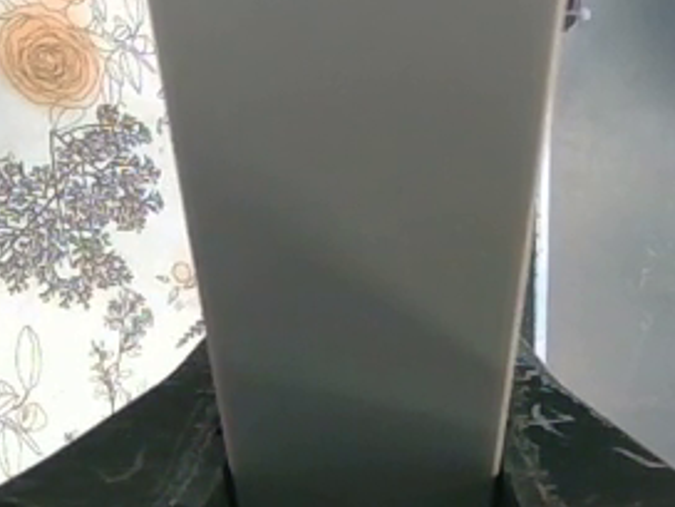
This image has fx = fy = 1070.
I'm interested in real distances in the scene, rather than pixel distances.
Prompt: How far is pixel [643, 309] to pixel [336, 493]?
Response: 50 centimeters

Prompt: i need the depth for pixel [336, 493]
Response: 10 centimeters

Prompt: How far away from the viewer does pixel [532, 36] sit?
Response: 6 centimeters

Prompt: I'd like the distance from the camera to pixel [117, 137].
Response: 39 centimeters

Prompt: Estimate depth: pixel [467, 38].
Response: 6 centimeters

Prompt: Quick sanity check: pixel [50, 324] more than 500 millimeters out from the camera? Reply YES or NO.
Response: NO

